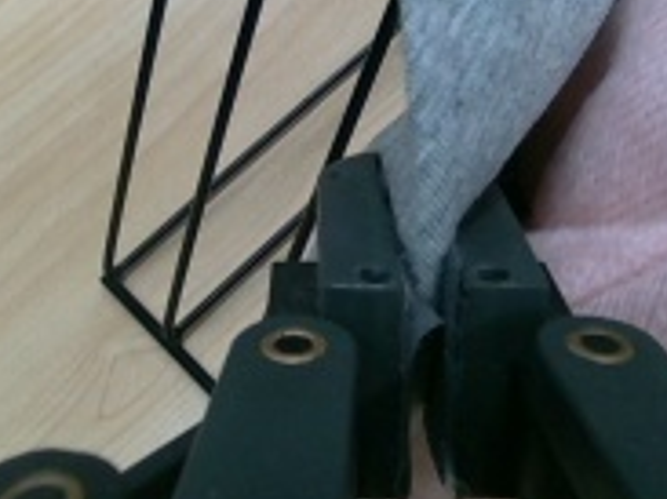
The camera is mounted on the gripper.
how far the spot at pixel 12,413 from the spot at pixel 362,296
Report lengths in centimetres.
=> approx. 20.2 centimetres
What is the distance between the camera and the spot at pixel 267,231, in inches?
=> approx. 10.7 inches
